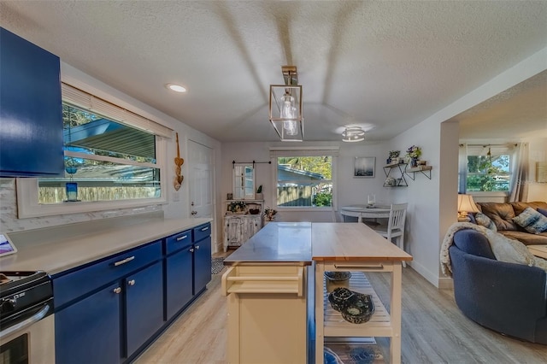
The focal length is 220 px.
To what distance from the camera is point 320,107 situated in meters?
2.60

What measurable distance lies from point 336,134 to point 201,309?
3.33m

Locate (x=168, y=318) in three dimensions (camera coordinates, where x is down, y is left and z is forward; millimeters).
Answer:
(1207, 927, 1967)

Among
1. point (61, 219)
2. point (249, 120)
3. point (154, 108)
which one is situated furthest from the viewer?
point (249, 120)

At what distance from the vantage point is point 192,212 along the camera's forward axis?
341 cm

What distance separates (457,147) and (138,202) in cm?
382

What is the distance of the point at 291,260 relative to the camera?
4.26 feet

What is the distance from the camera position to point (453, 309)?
90.0 inches

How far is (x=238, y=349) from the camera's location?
1.33 m

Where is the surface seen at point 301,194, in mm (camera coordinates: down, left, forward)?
(266, -596, 4770)

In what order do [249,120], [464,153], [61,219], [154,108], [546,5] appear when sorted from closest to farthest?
1. [546,5]
2. [61,219]
3. [154,108]
4. [249,120]
5. [464,153]

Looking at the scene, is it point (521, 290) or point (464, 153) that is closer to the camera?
point (521, 290)

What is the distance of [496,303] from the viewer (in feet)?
6.15

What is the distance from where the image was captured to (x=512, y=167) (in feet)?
13.7

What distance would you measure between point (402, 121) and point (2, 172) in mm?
3937

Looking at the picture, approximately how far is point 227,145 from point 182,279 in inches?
122

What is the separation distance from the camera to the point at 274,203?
4.72 m

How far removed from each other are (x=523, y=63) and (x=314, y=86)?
5.00ft

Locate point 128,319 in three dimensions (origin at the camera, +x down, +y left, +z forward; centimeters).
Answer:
(96, 101, 154)

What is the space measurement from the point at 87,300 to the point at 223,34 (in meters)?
1.74

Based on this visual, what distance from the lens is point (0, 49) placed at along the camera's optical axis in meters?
1.09

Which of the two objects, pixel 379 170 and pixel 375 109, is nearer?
pixel 375 109

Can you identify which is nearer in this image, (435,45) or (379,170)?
(435,45)
